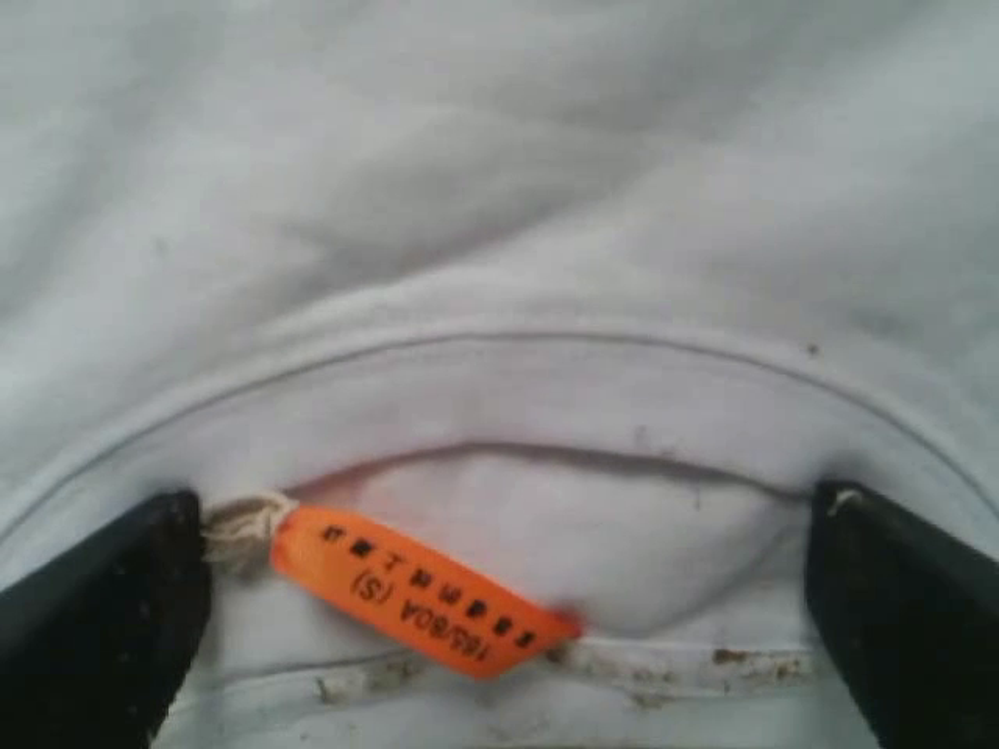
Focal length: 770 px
Operator: Give me a length estimate for the orange tag. Answer in a sentence.
Robot: I make the orange tag about 4.5 cm.
Operator: How far does the camera sit from the orange tag? Answer in a sentence.
Robot: The camera is 11.1 cm from the orange tag.
